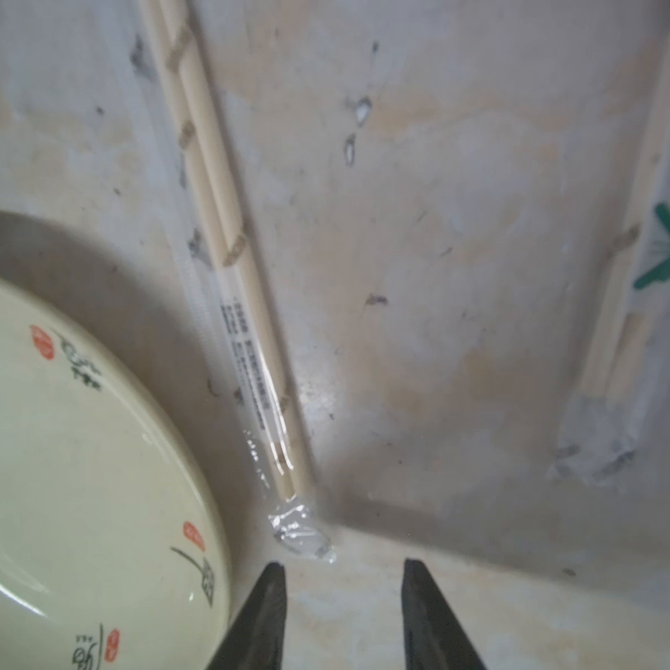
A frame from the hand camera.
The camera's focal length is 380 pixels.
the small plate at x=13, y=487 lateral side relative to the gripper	left
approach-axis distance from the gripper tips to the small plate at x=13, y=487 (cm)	3.1
